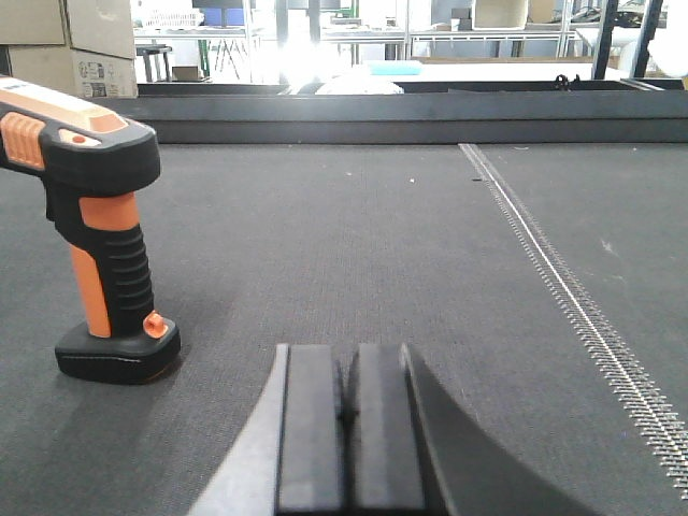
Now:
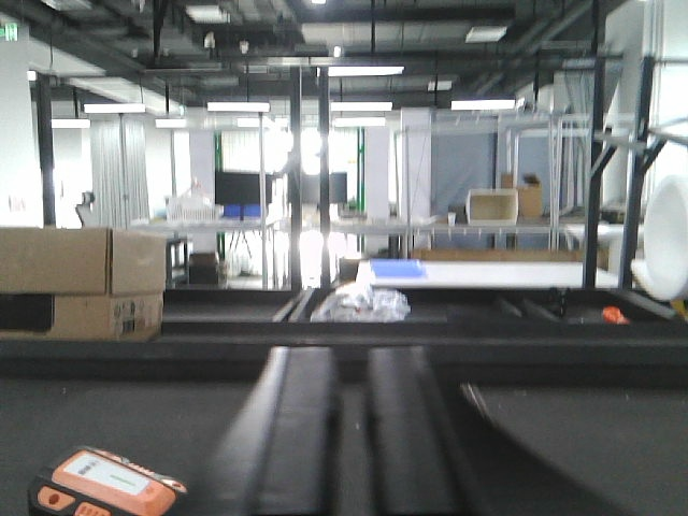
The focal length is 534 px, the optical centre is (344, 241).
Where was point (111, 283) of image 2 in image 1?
[69, 30]
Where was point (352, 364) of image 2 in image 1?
[347, 124]
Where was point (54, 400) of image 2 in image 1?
hidden
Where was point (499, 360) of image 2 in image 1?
[502, 116]
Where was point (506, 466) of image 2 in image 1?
on the gripper
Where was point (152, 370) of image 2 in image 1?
hidden
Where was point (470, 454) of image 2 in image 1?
on the gripper
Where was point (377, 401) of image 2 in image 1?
on the gripper
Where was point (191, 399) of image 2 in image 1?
[172, 154]
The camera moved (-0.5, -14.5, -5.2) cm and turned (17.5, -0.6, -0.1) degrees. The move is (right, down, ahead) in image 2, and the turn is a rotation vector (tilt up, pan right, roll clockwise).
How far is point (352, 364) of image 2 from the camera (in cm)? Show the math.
Same point in image 1: (347, 124)
Lens distortion: small
With the camera's turn undone = (347, 124) rotated by (-17.5, 0.6, 0.1) degrees = (353, 289)
Shift in y = 289 - 364 = -75 px
Pixels from centre = 289 - 241 = 48 px
Depth = (focal length * move down - pixels from centre * move ahead) / shift = (534 * (-14.5) - 48 * (-5.2)) / (-75) = (-7743 - (-249.6)) / (-75) = -7493.4 / (-75) = 99.9 cm
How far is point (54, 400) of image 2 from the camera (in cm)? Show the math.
Same point in image 1: hidden, so can't triangulate
Estimated depth ≈ 93.1 cm
